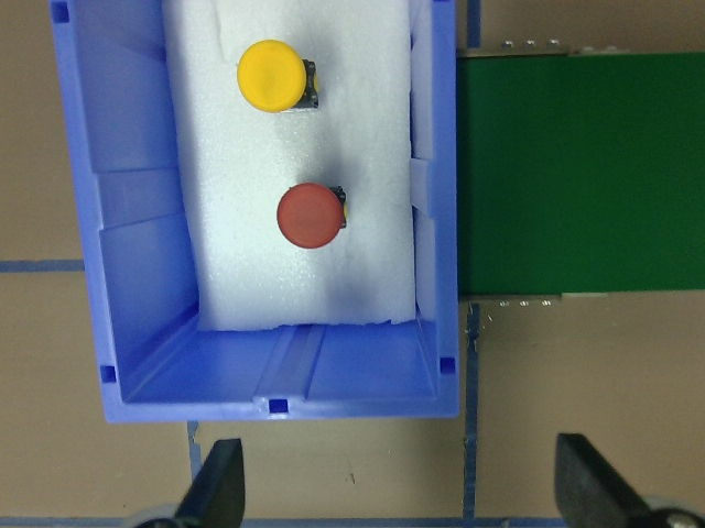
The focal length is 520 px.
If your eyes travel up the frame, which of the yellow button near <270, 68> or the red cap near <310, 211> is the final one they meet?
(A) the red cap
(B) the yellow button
(B)
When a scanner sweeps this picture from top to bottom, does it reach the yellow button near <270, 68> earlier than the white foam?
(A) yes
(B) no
(A)
